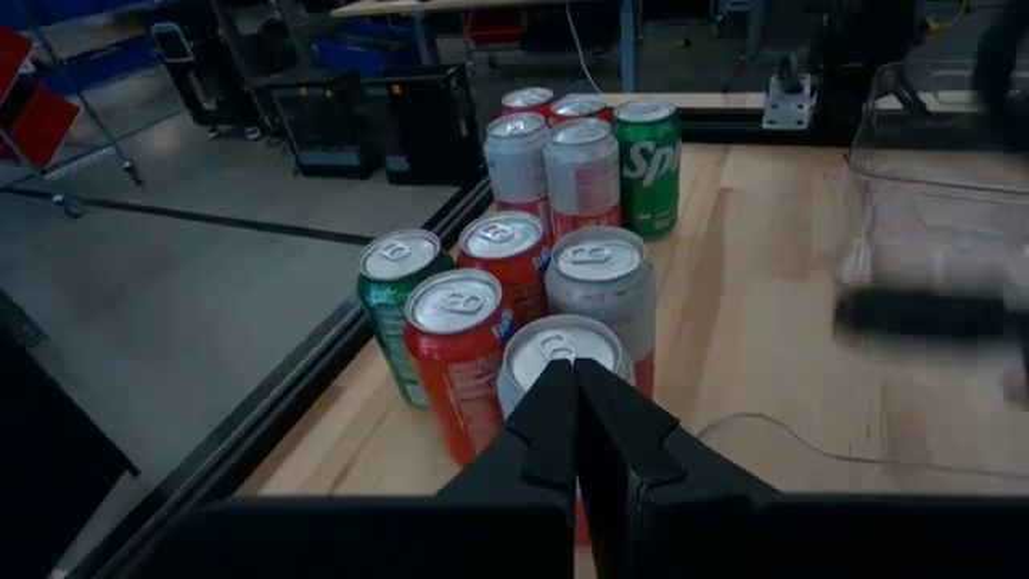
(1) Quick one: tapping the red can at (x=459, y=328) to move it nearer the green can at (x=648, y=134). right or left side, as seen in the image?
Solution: Left.
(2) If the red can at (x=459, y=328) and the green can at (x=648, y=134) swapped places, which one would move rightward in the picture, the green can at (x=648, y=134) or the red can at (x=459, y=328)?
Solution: The red can.
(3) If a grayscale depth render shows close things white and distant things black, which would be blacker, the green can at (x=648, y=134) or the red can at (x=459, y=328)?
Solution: The green can.
